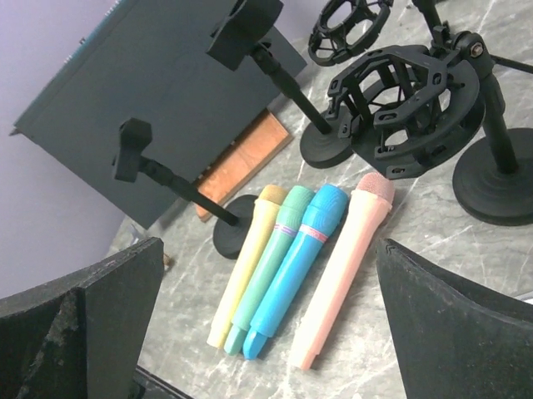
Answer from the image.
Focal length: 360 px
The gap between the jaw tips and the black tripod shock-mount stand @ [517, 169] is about 31.2 cm.
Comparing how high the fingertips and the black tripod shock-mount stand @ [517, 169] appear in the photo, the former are lower.
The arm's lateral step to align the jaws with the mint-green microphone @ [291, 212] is 1.8 cm right.
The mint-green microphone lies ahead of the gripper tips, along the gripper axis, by 21.2 cm.
